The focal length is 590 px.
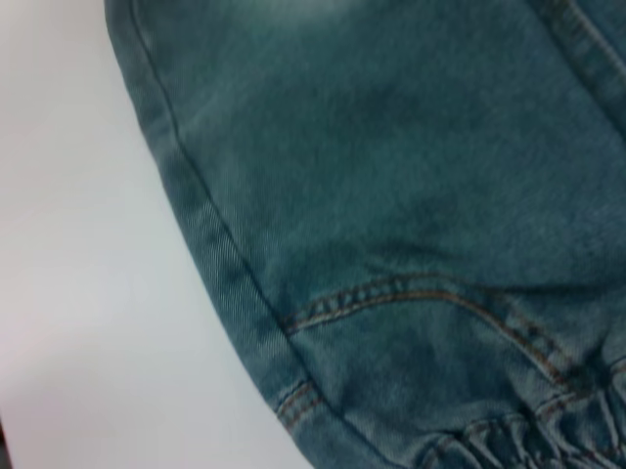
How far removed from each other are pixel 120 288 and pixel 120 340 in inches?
0.92

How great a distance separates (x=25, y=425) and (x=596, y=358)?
23.5 cm

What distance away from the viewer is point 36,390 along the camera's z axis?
0.27 meters

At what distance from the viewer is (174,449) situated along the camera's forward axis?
0.24m

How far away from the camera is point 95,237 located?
281 millimetres

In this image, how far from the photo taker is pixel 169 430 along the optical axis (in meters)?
0.24

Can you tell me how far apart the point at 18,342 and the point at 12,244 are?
50 mm

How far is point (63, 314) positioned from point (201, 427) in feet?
0.29

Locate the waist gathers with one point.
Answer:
[528,440]

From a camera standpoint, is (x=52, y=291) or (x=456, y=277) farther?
(x=52, y=291)

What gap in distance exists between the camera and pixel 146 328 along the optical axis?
259 mm

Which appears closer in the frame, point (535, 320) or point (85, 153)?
point (535, 320)

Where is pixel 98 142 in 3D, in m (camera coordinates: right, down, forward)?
(-0.110, -0.047, 0.296)

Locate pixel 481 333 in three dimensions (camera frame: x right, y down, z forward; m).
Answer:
(0.058, 0.035, 0.212)

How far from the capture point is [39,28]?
33.7cm

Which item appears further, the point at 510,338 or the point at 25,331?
the point at 25,331

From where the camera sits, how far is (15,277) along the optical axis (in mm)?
288

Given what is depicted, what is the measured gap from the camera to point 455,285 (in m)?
0.22
